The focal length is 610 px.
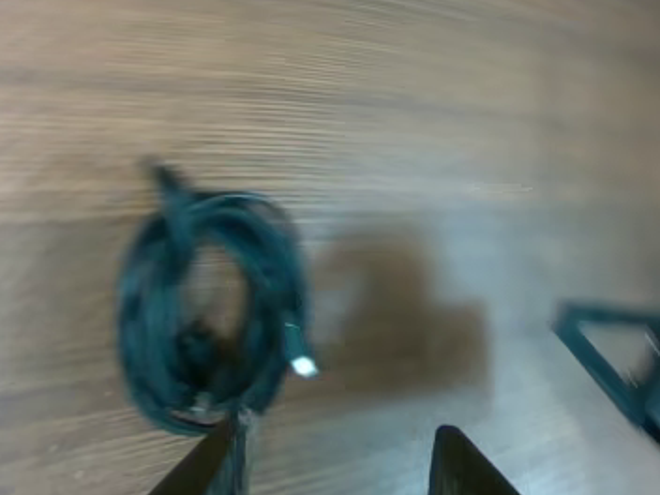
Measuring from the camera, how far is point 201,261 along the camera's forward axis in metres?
0.270

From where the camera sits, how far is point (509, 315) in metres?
0.362

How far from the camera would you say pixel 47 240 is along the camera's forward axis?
0.786 feet

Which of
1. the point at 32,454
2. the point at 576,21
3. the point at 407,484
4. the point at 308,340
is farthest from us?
the point at 576,21

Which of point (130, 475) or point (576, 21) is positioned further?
point (576, 21)

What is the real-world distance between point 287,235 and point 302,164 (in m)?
0.036

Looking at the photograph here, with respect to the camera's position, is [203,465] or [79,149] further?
[79,149]

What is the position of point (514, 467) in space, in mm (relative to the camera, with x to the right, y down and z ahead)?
(111, 132, 362)

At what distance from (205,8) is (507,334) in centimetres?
24.4

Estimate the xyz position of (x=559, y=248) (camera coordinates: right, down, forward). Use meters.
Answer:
(0.147, 0.001, 0.386)

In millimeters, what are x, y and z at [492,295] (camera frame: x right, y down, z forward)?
(95, 28, 356)

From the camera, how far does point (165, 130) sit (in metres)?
0.263

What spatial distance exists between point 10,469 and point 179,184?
0.421 ft

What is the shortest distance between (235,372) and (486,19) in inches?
9.82

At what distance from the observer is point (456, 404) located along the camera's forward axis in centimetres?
34.1

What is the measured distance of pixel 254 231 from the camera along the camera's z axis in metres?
0.278

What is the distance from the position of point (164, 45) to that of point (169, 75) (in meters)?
0.013

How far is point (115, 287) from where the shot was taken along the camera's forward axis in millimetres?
252

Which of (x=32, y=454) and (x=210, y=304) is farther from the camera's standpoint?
(x=210, y=304)

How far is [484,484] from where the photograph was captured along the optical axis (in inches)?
2.83

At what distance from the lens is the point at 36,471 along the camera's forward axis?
23.6 centimetres

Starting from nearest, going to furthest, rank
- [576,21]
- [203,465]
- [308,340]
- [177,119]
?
[203,465] < [177,119] < [308,340] < [576,21]

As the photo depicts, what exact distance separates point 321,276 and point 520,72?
7.39 inches
